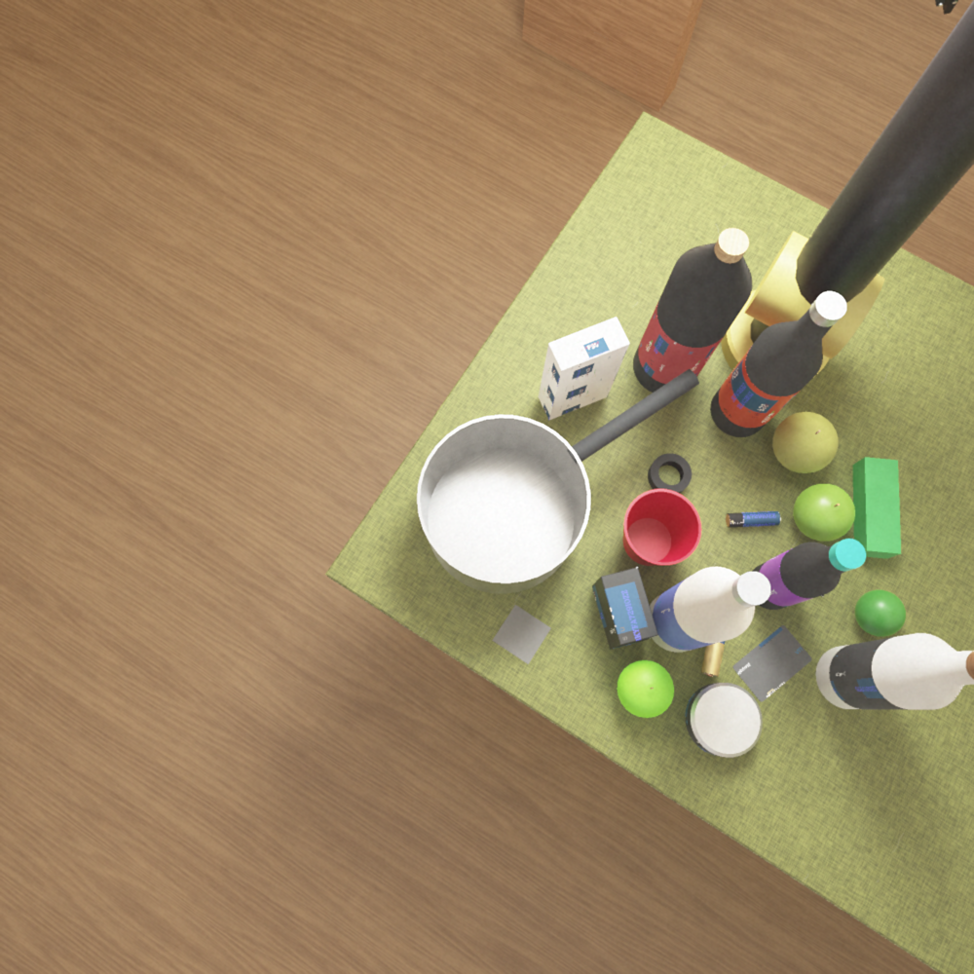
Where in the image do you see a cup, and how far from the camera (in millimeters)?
(660, 528), 1065 millimeters

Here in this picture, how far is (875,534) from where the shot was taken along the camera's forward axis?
103.4 cm

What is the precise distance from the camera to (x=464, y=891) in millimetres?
1534

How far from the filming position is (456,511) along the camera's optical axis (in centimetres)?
106.8

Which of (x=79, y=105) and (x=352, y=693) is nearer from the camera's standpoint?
(x=352, y=693)

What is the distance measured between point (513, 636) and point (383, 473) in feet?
2.56

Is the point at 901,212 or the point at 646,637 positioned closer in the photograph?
the point at 901,212

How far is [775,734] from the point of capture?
1.01m

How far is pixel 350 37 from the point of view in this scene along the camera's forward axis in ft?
6.62

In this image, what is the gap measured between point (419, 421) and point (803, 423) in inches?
35.83

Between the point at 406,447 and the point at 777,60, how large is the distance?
51.89 inches

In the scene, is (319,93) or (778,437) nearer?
(778,437)

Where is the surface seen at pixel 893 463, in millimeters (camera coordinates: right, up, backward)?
(518, 30, -1058)

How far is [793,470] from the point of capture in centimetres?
106.5

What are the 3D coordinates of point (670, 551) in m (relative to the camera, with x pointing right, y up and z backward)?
(0.232, -0.082, -1.050)

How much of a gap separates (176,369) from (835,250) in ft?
4.54

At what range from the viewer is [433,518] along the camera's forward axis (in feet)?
3.49

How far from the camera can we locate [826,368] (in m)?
1.13
